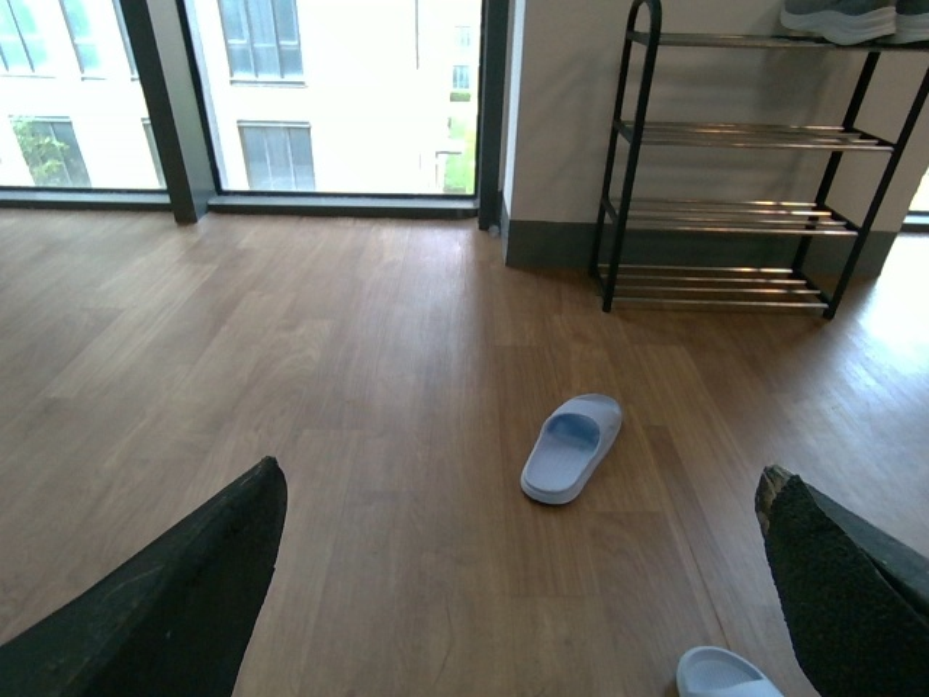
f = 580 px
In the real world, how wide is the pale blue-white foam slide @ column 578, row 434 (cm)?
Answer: Roughly 9.5 centimeters.
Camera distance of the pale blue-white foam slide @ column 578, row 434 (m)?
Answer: Roughly 0.840 meters.
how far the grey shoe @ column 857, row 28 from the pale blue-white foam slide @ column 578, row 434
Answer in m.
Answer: Roughly 0.832 meters.
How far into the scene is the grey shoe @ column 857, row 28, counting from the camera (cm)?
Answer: Roughly 95.9 centimeters.
